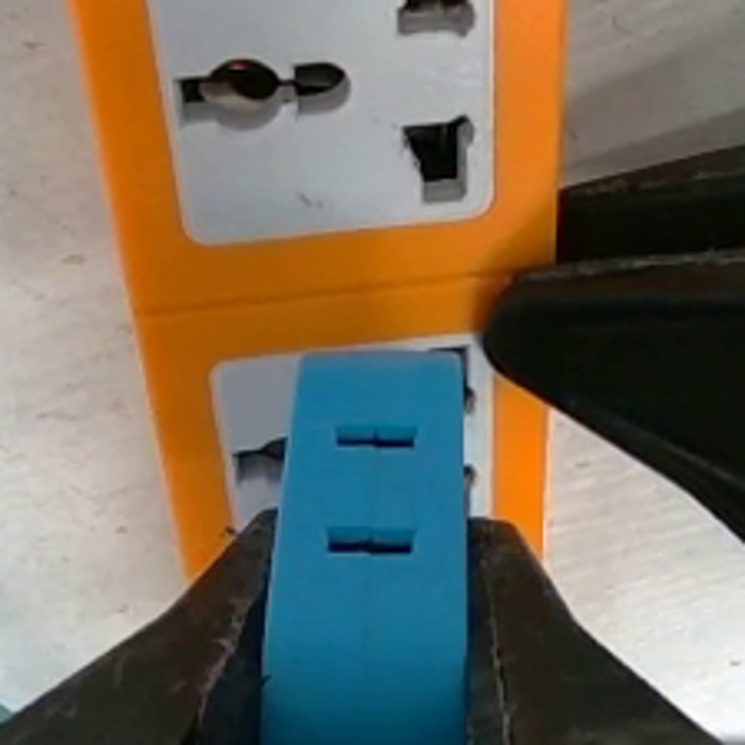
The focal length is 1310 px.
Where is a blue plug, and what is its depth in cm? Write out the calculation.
Location: (369, 687)
Opposite edges: (263, 708), (468, 708)
Size in pixels = 468 − 263 = 205 px
Real size ≈ 1.4 cm
Distance = focal length × real size ÷ size in pixels = 1310 × 1.4 ÷ 205 = 8.9 cm
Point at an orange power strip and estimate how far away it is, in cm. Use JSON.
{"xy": [316, 24], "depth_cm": 12.7}
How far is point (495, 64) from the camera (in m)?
0.133
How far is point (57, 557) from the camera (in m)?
0.210
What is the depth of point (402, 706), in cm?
8.9
